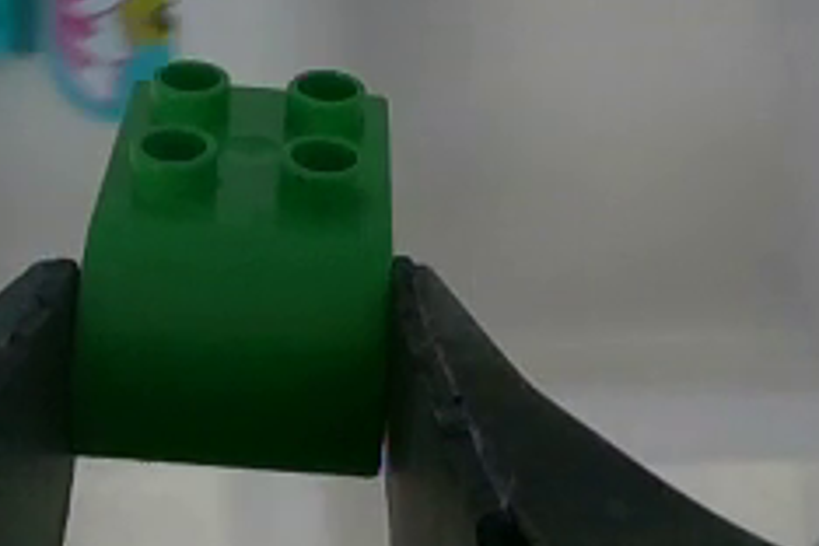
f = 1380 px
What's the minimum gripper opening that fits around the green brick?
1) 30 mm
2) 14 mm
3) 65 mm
1
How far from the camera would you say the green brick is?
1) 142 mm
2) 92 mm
1
